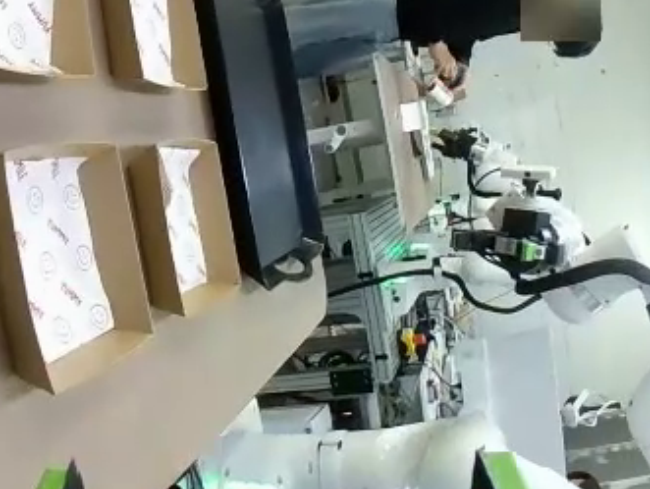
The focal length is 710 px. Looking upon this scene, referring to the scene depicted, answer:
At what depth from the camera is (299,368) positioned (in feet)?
8.634

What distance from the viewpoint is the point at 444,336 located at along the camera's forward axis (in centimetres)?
289.9

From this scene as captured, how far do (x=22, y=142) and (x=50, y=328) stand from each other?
0.402ft

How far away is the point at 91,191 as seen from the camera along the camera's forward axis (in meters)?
0.496

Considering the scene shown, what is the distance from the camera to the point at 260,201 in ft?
2.761

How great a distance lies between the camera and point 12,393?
38.7 centimetres

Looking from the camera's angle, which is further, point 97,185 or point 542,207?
point 542,207

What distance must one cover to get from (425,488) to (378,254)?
1.765m

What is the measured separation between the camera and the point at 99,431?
467 mm

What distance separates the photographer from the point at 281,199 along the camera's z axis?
3.026ft

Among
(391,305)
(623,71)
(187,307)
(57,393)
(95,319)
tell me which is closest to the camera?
(57,393)

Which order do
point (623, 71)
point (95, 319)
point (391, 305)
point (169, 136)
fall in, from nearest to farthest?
1. point (95, 319)
2. point (169, 136)
3. point (391, 305)
4. point (623, 71)

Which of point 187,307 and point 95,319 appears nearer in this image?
point 95,319

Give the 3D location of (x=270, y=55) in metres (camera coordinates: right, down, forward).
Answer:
(-0.075, -0.263, 0.965)

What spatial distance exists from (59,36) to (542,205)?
2.284 ft

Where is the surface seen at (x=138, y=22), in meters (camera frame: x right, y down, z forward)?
(-0.169, -0.203, 0.612)

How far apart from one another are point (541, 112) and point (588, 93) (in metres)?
0.335

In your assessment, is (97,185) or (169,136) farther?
(169,136)

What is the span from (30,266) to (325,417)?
2.141m

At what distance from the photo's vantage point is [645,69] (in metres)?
4.125

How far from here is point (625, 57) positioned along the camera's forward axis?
163.25 inches

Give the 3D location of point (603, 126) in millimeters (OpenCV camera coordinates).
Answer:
(1773, -743, 4245)

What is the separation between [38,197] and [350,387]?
222.2 cm
